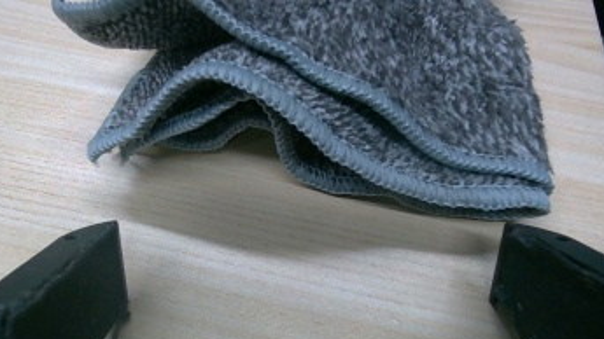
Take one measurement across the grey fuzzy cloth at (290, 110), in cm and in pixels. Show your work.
Real span ~ 11.5 cm
Edges: (112, 110), (540, 110)
Span in pixels = 540 - 112 = 428 px
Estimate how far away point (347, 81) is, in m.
0.087
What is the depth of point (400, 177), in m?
0.091
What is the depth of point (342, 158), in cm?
8.7
